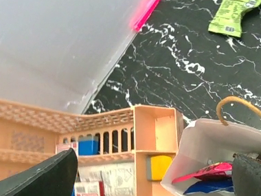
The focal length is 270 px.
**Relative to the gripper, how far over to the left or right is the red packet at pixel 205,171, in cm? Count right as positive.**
+5.8

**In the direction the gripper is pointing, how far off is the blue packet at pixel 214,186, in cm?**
6.4

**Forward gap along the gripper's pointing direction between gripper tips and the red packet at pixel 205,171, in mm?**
75

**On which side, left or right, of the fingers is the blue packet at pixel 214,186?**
right

